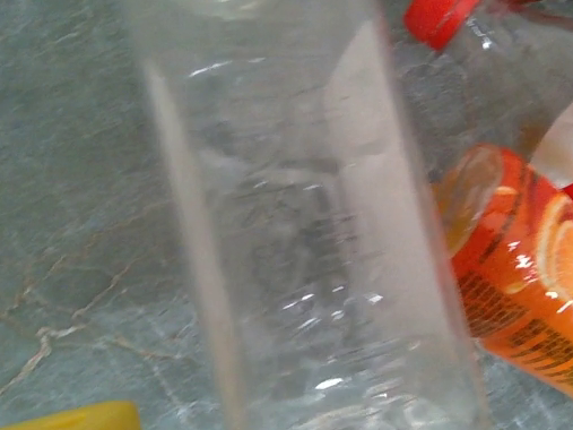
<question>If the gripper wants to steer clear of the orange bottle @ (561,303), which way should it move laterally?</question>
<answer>left</answer>
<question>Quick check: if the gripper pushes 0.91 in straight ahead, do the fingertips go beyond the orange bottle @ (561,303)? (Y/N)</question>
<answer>N</answer>
